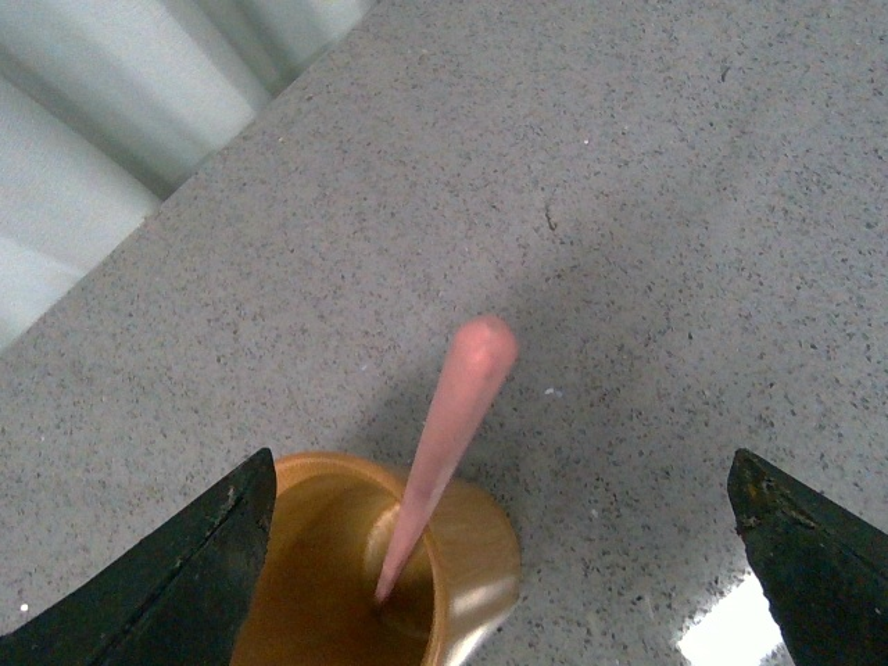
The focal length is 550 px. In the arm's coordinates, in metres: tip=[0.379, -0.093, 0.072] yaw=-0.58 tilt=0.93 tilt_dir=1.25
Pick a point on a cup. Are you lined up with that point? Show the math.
Cup: pixel (325, 516)
Where the gripper would land if lowered vertically: (488, 463)
Gap right in the image ≈ -0.088 m
Gap up in the image ≈ -0.005 m
Image right, in the arm's axes = (cos(yaw), sin(yaw)) = (cos(-0.58), sin(-0.58)) = (0.836, -0.548)
Image up, in the arm's axes = (-sin(yaw), cos(yaw)) = (0.548, 0.836)
Move = gap right × image right + gap up × image up = -0.088 × (0.836, -0.548) + (-0.005) × (0.548, 0.836) = (-0.076, 0.044) m
Goal = tip + move = (0.379, -0.093) + (-0.076, 0.044) = (0.303, -0.049) m
Length of the move = √((-0.076)² + 0.044²) = 0.088 m
Lined up (within 0.02 m)? 0.088 ≥ 0.02, so no
